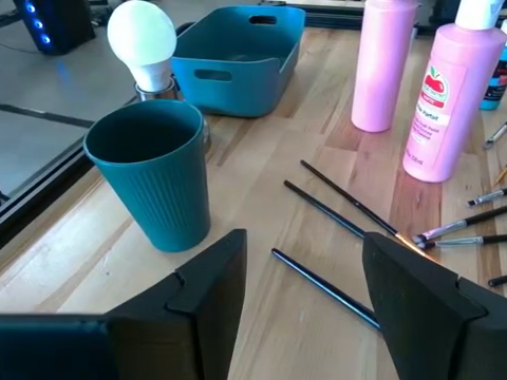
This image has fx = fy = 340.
Question: Where does the light bulb at <142, 32> sit relative to the end effector, in its frame, along all three axes? Use inches. Leave out the unit. Count right and down and forward as positive.
Answer: (-5.0, -3.4, 8.8)

Question: Where is the pink paint bottle at <470, 41> vertically relative to where my hand is pointing, in the wrist camera image? Use inches. Leave out the unit. Positive means down.
Answer: -2.9

Question: How far in front of the end effector tip, along its axis, is the pink paint bottle at <470, 41>? Use inches. Leave out the unit.
Answer: 6.7

Question: Is the dark teal cup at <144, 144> beyond where the jaws end up after a 3 inches advance along their pointing direction?
Answer: yes

Question: Is the pink paint bottle at <470, 41> located at the right of the gripper, in this picture?
Answer: yes

Question: Determine if the dark teal cup is positioned left of the end effector.
Answer: yes

